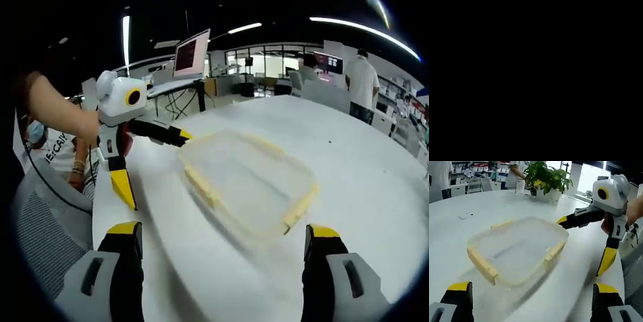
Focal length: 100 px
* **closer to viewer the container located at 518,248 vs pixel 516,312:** pixel 516,312
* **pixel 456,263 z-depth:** 17.1 cm
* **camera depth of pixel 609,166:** 336.1 cm
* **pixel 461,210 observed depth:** 41.4 cm
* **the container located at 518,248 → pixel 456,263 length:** 15.5 cm
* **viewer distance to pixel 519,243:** 27.0 cm
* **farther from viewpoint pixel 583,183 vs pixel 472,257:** pixel 583,183
